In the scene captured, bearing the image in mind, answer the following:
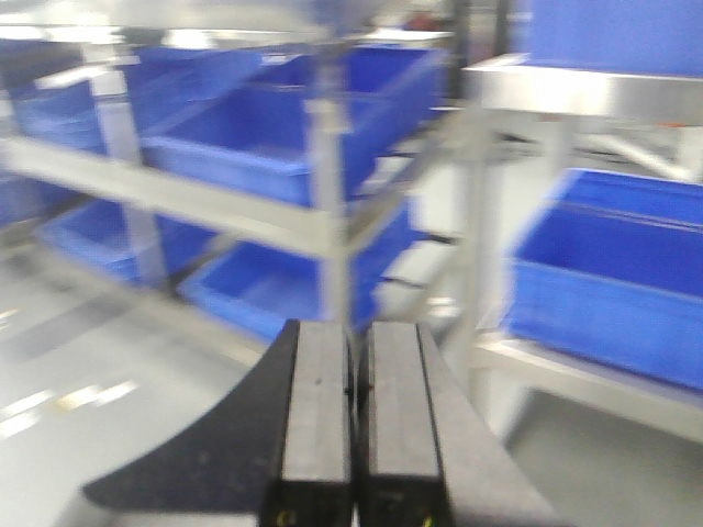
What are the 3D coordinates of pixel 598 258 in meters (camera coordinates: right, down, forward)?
(0.602, 0.045, 1.268)

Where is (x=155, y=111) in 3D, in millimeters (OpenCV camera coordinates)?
(-505, -353, 1504)

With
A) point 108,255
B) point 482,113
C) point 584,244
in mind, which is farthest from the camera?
point 108,255

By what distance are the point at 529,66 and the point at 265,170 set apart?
584 mm

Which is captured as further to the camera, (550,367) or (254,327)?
(254,327)

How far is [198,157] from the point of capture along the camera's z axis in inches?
50.50

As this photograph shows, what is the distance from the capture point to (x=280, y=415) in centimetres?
8.2

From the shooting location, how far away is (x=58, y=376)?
4.993ft

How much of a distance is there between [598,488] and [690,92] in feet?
2.931

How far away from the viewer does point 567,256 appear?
53.19 inches

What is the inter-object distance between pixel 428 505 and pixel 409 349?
1.43 inches

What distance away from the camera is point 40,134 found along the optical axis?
66.85 inches

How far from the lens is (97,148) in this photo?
158.1cm

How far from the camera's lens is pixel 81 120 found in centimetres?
155.6

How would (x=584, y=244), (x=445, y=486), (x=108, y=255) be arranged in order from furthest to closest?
(x=108, y=255) → (x=584, y=244) → (x=445, y=486)

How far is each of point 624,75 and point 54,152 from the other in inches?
60.94

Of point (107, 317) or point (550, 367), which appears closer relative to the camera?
point (550, 367)

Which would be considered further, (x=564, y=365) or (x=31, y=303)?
(x=31, y=303)

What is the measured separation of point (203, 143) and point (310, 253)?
1.744ft

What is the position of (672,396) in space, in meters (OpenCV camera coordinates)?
(0.531, 0.251, 0.868)

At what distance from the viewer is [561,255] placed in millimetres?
1346

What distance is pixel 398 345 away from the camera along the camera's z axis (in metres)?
0.107

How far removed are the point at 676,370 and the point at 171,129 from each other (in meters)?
1.167
